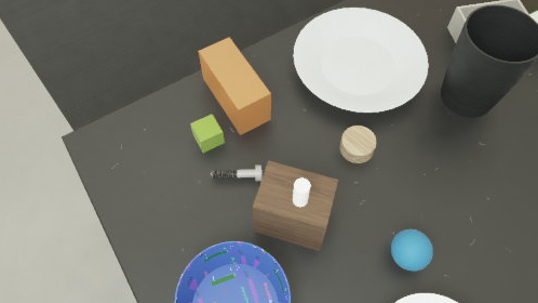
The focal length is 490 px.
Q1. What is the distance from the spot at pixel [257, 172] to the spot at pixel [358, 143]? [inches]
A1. 5.0 inches

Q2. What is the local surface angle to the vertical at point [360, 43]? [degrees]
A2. 90 deg

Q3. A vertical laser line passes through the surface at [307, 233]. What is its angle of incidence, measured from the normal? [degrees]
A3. 90 deg

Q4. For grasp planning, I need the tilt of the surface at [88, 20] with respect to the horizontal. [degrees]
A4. 90 deg

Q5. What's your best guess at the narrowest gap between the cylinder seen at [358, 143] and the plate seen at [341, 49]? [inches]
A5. 0.7 inches

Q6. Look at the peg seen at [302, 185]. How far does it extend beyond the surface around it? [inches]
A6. 1.4 inches

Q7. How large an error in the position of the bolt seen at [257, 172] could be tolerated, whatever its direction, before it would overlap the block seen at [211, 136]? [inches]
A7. 1.2 inches

